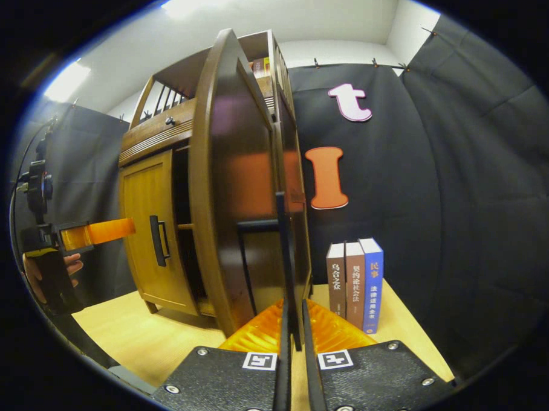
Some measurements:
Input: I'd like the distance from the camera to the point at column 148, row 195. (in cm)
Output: Approximately 48.1 cm.
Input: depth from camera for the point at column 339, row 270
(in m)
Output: That's 0.375 m.
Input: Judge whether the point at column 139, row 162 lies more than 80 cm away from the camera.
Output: No.
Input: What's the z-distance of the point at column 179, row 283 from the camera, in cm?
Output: I'd say 46.0 cm.
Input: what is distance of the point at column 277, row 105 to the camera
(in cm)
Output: 37.6 cm.
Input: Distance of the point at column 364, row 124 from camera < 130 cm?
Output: Yes.
